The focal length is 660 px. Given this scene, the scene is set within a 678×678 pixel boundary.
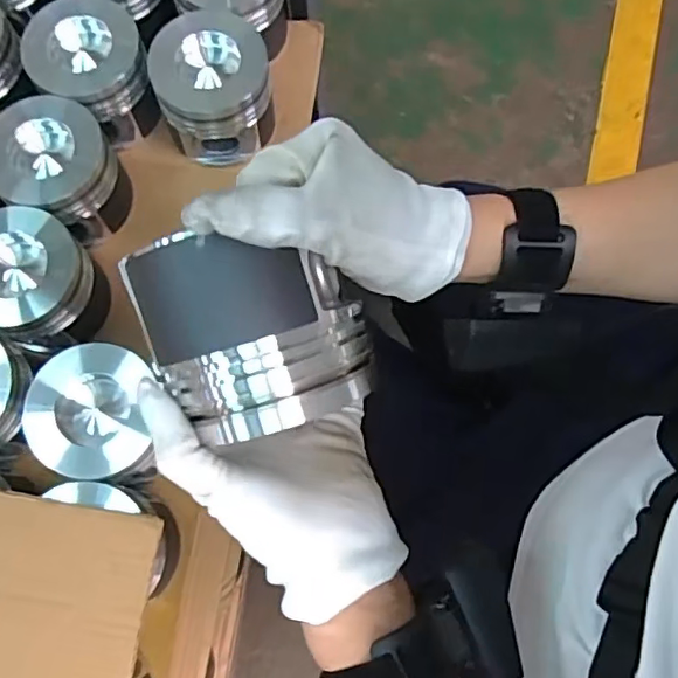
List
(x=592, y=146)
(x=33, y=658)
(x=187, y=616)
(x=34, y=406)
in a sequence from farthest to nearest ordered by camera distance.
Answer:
1. (x=592, y=146)
2. (x=187, y=616)
3. (x=34, y=406)
4. (x=33, y=658)

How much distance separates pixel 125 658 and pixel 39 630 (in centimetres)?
7.0

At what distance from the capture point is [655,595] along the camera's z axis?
298 millimetres

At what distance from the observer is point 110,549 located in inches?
19.54

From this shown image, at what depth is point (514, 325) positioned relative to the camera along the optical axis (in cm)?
36.3

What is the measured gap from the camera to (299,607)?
0.970 feet

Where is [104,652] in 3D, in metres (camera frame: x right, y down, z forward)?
(-0.177, 0.237, 0.476)

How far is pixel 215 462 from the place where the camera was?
30.6 cm

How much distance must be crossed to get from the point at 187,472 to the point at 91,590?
10.04 inches

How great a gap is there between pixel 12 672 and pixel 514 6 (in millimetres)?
1234

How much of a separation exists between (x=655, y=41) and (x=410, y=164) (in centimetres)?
49.1

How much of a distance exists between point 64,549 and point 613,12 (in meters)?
1.243

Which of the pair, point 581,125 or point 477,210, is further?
point 581,125

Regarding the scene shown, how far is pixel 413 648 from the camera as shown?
29.2cm

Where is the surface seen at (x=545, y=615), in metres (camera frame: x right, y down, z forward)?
(0.110, 0.148, 0.348)

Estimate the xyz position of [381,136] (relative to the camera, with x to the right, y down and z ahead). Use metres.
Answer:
(0.072, -0.347, 1.157)

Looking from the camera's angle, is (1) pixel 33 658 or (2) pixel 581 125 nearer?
(1) pixel 33 658

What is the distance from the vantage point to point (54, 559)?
48.9cm

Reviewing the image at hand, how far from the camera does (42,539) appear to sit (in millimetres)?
493

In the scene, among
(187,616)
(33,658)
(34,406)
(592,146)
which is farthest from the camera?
(592,146)

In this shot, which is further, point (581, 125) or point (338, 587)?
point (581, 125)

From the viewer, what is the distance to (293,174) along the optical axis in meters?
0.301

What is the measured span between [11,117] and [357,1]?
0.823 m
